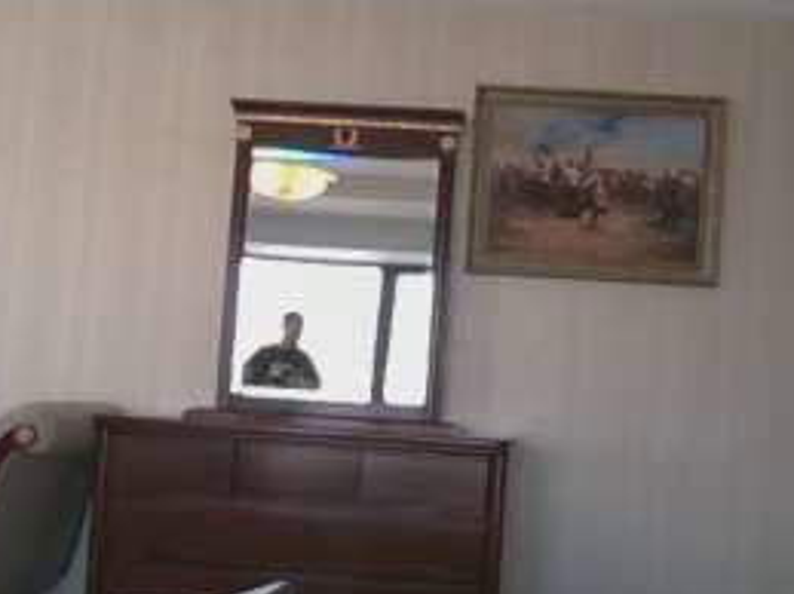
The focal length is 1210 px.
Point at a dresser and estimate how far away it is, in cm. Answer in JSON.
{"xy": [381, 515], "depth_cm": 336.0}
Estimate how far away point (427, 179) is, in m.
3.85
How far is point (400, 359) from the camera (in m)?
3.83
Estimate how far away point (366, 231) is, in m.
3.84
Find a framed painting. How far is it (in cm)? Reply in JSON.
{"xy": [593, 179], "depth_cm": 386.7}
